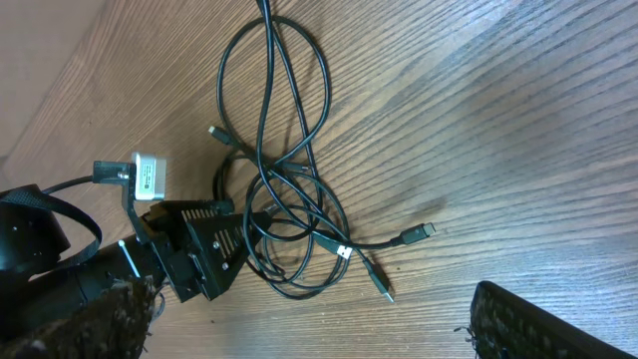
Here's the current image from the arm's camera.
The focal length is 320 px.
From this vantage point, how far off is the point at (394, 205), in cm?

29.3cm

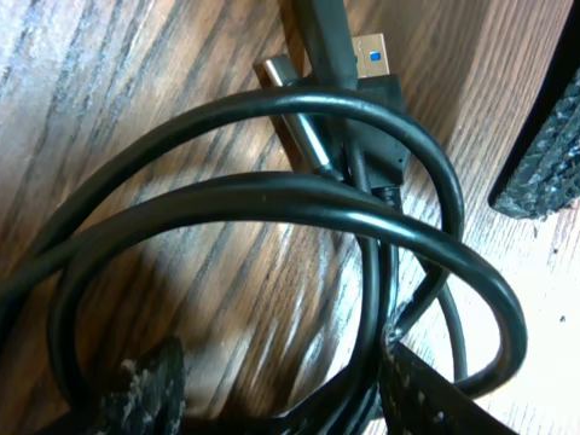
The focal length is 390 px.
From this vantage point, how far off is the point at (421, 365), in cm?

7.7cm

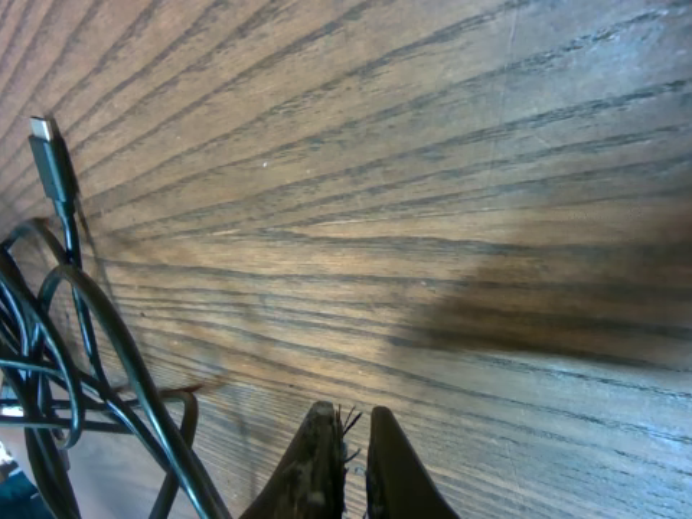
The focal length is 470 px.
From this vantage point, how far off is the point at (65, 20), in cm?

13.2cm

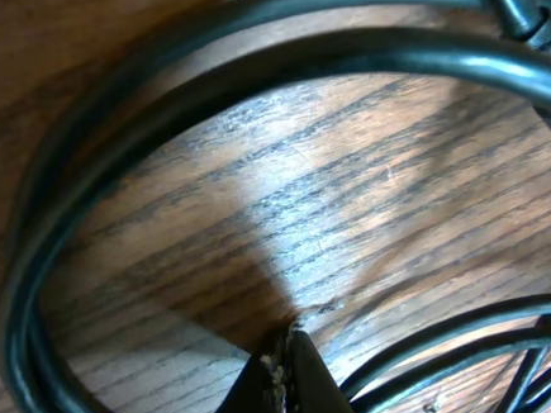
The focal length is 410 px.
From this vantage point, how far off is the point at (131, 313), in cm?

7.8cm

